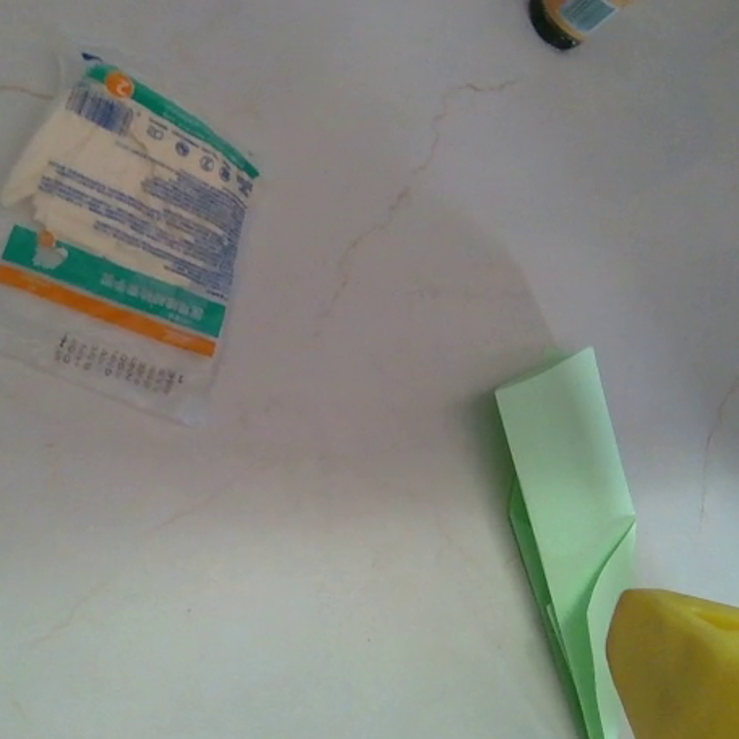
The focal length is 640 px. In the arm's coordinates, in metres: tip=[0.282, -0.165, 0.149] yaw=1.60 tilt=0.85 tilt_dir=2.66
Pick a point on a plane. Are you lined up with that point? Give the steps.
Plane: pixel (566, 519)
Going straight down, the gripper lands at: (85, 593)
Offset right in the image: about 0.235 m
Offset up in the image: about 0.029 m
Image right, in the arm's axes = (cos(yaw), sin(yaw)) = (cos(1.60), sin(1.60)) = (-0.029, 1.000)
Image up, in the arm's axes = (-sin(yaw), cos(yaw)) = (-1.000, -0.029)
Move = offset right * image right + offset up * image up = 0.235 * (-0.029, 1.000) + 0.029 * (-1.000, -0.029) = (-0.036, 0.234) m
Target = tip + move = (0.282, -0.165) + (-0.036, 0.234) = (0.246, 0.069) m
Distance to move = sqrt((-0.036)^2 + 0.234^2) = 0.237 m
Lined up (within 0.02 m)? 0.237 >= 0.02, so no
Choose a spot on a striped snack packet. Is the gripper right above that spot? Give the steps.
Striped snack packet: pixel (123, 260)
Going straight down, the gripper lands at: (85, 593)
Offset right in the image: about 0.004 m
Offset up in the image: about 0.117 m
Image right, in the arm's axes = (cos(yaw), sin(yaw)) = (cos(1.60), sin(1.60)) = (-0.029, 1.000)
Image up, in the arm's axes = (-sin(yaw), cos(yaw)) = (-1.000, -0.029)
Move = offset right * image right + offset up * image up = 0.004 * (-0.029, 1.000) + 0.117 * (-1.000, -0.029) = (-0.117, 0.001) m
Target = tip + move = (0.282, -0.165) + (-0.117, 0.001) = (0.165, -0.164) m
Distance to move = sqrt((-0.117)^2 + 0.001^2) = 0.117 m
Lined up (within 0.02 m)? 0.117 >= 0.02, so no
